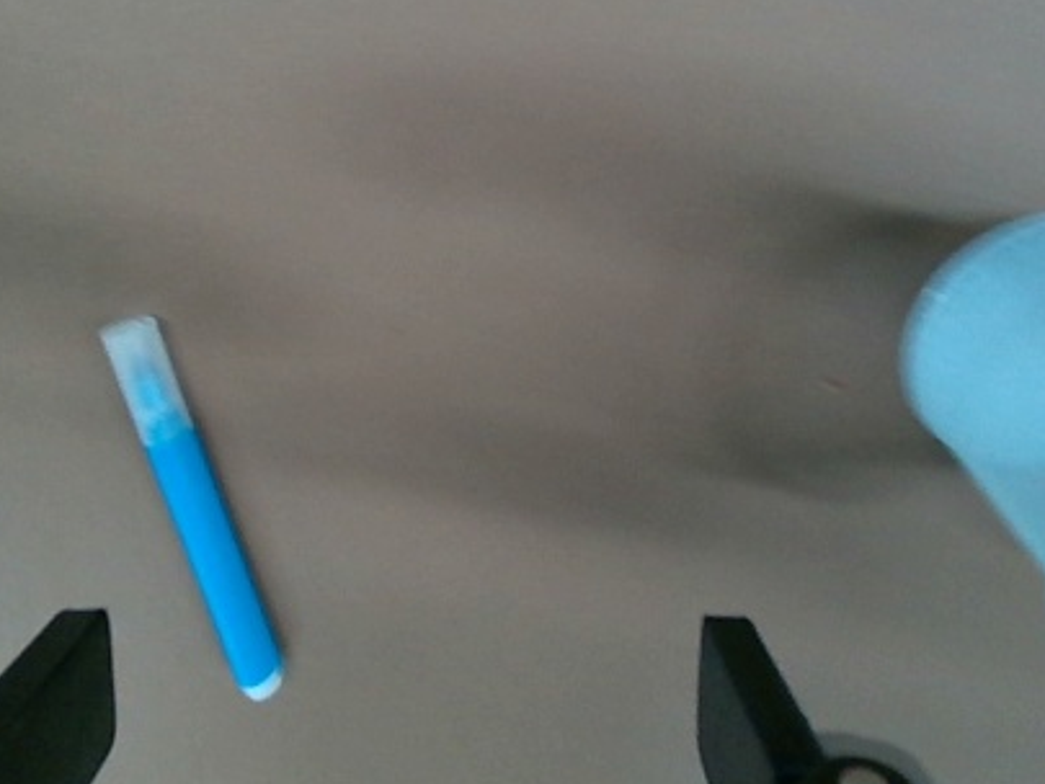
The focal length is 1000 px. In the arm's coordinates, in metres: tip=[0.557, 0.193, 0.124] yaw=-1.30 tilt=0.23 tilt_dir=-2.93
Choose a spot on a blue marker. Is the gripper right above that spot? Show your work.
Blue marker: pixel (135, 349)
Spot straight below the gripper: (446, 333)
Gap right in the image ≈ -0.089 m
Gap up in the image ≈ -0.001 m
Image right, in the arm's axes = (cos(yaw), sin(yaw)) = (cos(-1.30), sin(-1.30)) = (0.267, -0.964)
Image up, in the arm's axes = (-sin(yaw), cos(yaw)) = (0.964, 0.267)
Move = gap right × image right + gap up × image up = -0.089 × (0.267, -0.964) + (-0.001) × (0.964, 0.267) = (-0.025, 0.086) m
Goal = tip + move = (0.557, 0.193) + (-0.025, 0.086) = (0.532, 0.279) m
Distance to move = √((-0.025)² + 0.086²) = 0.090 m
Lined up (within 0.02 m)? 0.090 ≥ 0.02, so no
